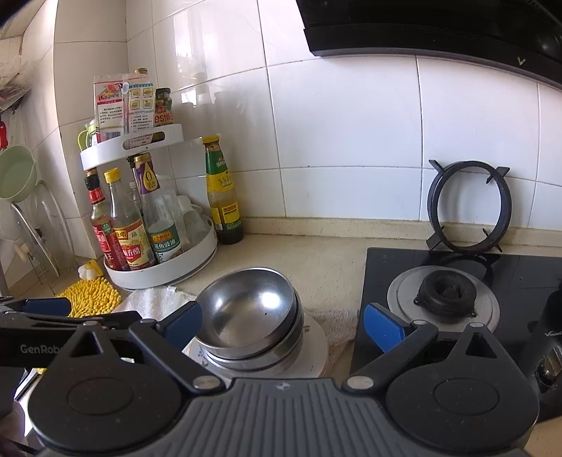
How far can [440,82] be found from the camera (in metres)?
0.39

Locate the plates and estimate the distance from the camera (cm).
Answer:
(318, 348), 29.6 cm

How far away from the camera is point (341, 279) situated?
0.47 meters

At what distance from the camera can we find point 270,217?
0.67 meters

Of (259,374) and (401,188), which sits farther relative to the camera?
(401,188)

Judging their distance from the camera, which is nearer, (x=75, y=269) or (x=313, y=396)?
(x=313, y=396)

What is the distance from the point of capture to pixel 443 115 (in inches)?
16.56

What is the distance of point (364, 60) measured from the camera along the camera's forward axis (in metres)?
0.42

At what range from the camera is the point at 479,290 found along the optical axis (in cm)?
35.1

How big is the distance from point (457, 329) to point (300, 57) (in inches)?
22.91

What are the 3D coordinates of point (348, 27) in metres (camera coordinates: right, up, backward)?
(0.117, 0.387, -0.341)

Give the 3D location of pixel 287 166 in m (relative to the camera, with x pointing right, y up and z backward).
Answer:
(0.010, 0.178, -0.593)

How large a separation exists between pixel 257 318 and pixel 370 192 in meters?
0.41

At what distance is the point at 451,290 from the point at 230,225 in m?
0.50

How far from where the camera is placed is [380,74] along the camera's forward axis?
0.43m

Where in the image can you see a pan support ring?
(468, 207)

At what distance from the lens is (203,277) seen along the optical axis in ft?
1.73

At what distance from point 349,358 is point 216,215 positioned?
1.475 feet

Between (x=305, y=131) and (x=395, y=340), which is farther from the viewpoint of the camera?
(x=305, y=131)
